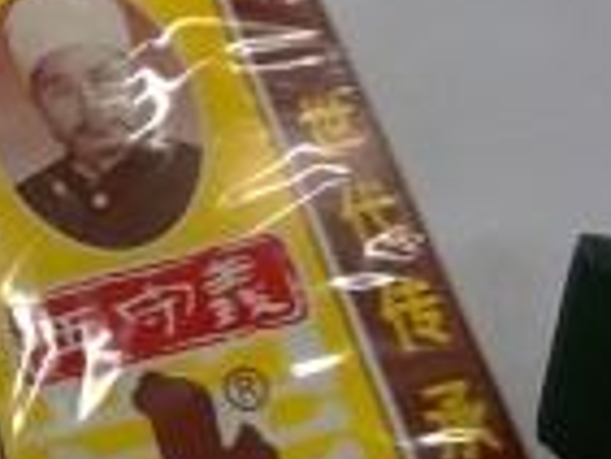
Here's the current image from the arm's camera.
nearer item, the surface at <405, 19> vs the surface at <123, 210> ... The surface at <123, 210>
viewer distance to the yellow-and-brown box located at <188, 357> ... 87 mm
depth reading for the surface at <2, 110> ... 92 mm
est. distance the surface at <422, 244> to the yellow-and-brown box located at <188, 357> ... 26 mm
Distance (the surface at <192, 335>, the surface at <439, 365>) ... 23 mm
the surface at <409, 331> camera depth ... 94 mm
